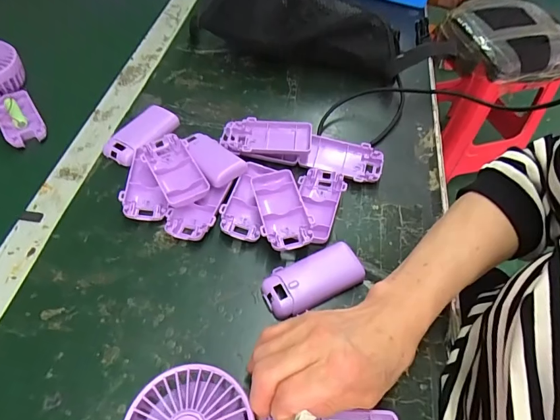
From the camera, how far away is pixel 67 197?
1.330 feet

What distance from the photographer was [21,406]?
0.290m

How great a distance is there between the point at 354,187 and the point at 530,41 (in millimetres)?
1016

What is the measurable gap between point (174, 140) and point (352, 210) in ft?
0.700

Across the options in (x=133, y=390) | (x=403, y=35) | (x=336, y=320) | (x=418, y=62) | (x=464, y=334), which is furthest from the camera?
(x=403, y=35)

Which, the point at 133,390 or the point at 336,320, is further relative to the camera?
the point at 133,390

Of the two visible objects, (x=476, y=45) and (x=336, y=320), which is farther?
(x=476, y=45)

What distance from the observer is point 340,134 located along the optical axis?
497 millimetres

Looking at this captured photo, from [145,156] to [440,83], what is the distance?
53.21 inches

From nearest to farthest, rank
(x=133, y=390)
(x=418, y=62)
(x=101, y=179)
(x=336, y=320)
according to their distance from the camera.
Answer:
(x=336, y=320) < (x=133, y=390) < (x=101, y=179) < (x=418, y=62)

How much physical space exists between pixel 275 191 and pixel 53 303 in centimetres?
23.1

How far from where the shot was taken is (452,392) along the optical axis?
0.302 metres

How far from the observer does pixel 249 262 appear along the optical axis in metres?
0.373

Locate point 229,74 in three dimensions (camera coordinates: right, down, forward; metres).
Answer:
(-0.075, -0.202, 0.567)

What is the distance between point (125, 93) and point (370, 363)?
45.6 centimetres

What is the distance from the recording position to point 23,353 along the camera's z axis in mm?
312

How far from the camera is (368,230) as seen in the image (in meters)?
0.402

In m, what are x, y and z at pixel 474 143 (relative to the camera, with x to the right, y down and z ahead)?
(0.645, -0.219, 1.264)

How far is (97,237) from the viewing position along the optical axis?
380 millimetres

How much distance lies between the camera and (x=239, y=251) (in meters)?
0.378

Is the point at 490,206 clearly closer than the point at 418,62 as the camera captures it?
Yes

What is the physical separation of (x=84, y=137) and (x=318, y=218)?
302 millimetres

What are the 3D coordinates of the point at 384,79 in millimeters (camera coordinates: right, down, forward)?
(146, -183, 533)
